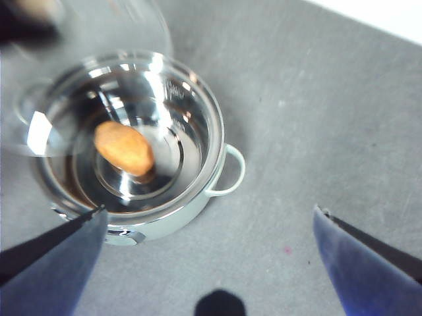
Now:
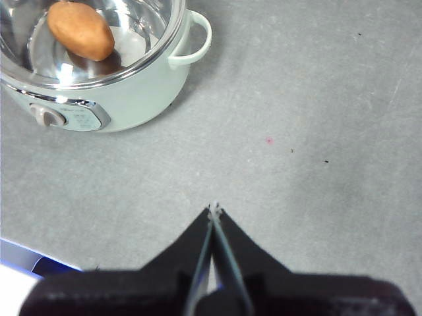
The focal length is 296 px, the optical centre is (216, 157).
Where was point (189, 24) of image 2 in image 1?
[225, 156]
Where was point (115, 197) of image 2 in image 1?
[140, 304]
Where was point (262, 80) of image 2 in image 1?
[282, 187]
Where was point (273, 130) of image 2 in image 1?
[292, 240]
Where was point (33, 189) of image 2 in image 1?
hidden
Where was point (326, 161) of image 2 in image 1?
hidden
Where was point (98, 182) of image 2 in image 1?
[124, 287]
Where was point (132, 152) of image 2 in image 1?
[158, 256]
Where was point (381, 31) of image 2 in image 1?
[393, 143]
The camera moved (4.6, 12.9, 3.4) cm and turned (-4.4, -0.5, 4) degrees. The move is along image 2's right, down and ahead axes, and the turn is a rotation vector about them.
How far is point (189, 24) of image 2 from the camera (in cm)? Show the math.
In image 1: (225, 156)
Lens distortion: small
Corrected for the turn = (225, 156) rotated by (4.4, 0.5, -4) degrees = (227, 133)
Shift in y = 133 - 24 = 109 px
Pixels from centre = 133 - 157 = -24 px
Depth = (focal length * move down - pixels from centre * move ahead) / shift = (296 * 12.9 - (-24) * 3.4) / 109 = (3818.4 - (-81.6)) / 109 = 3900 / 109 = 35.8 cm
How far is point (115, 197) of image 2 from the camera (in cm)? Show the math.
In image 1: (140, 304)
Lens distortion: small
Corrected for the turn = (140, 304) rotated by (4.4, 0.5, -4) degrees = (155, 281)
Shift in y = 281 - 197 = 84 px
Pixels from centre = 281 - 157 = 124 px
Depth = (focal length * move down - pixels from centre * move ahead) / shift = (296 * 12.9 - 124 * 3.4) / 84 = (3818.4 - 421.6) / 84 = 3396.8 / 84 = 40.4 cm
